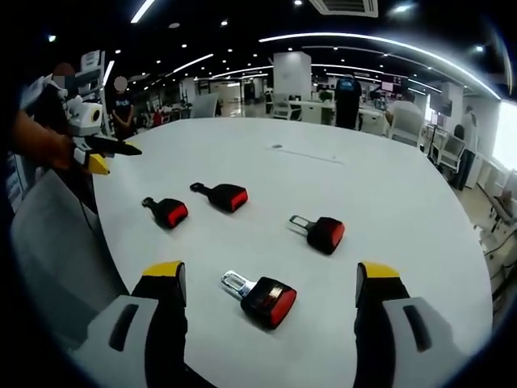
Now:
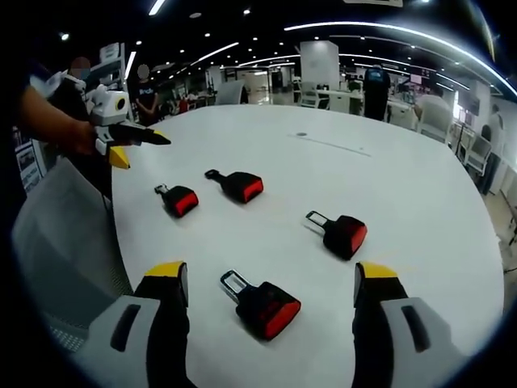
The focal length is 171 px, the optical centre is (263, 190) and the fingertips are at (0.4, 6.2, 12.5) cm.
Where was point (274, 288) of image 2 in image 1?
[271, 281]
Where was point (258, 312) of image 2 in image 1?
[260, 303]
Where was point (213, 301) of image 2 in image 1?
[217, 301]
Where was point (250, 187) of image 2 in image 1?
[237, 197]
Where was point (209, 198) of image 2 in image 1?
[197, 209]
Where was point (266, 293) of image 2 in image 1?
[265, 286]
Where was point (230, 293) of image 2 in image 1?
[231, 291]
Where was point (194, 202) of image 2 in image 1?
[184, 213]
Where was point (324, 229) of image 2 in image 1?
[306, 230]
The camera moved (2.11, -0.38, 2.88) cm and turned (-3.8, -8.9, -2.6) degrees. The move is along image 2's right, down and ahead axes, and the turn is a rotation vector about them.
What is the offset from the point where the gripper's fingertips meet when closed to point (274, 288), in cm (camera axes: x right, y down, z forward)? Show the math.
In image 1: (271, 281)
Lens distortion: large, but it mostly cancels out here
Without the rotation = (271, 281) rotated by (3.8, 8.9, 2.6) degrees = (293, 269)
Parallax in x = 293 − 274 = 19 px
Pixels from centre = 293 − 263 = 30 px
Depth = (focal length × move right − pixels from centre × move ahead) ÷ parallax = (171 × 2.11 − 30 × 2.88) ÷ 19 = (360.81 − 86.4) ÷ 19 = 274.41 ÷ 19 = 14.4 cm
Right of the camera ≈ 1.0 cm
Down from the camera ≈ 9.4 cm
From the fingertips = (right, down, depth) − fingertips = (1.0, 9.4, 14.4) − (0.4, 6.2, 12.5) = (0.6, 3.2, 1.9) cm
Between the fingers? no
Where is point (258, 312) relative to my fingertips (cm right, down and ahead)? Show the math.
In image 1: (260, 303)
Lens distortion: large, but it mostly cancels out here
Without the rotation = (260, 303) rotated by (3.8, 8.9, 2.6) degrees = (282, 288)
Parallax in x = 282 − 258 = 24 px
Pixels from centre = 282 − 263 = 19 px
Depth = (focal length × move right − pixels from centre × move ahead) ÷ parallax = (171 × 2.11 − 19 × 2.88) ÷ 24 = (360.81 − 54.72) ÷ 24 = 306.09 ÷ 24 = 12.8 cm
Right of the camera ≈ -0.5 cm
Down from the camera ≈ 11.3 cm
From the fingertips = (right, down, depth) − fingertips = (-0.5, 11.3, 12.8) − (0.4, 6.2, 12.5) = (-0.9, 5.1, 0.3) cm
Between the fingers? no
